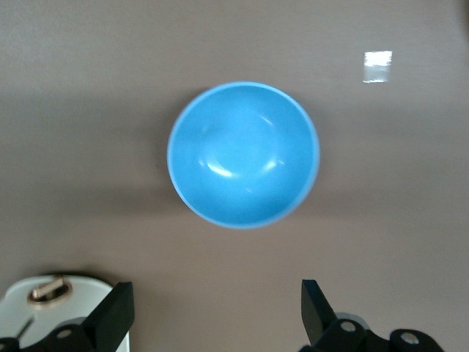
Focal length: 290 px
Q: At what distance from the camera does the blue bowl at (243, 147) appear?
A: 11.6 in
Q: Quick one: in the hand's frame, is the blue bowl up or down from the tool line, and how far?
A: Up: 3.3 in
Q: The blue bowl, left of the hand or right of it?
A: Right
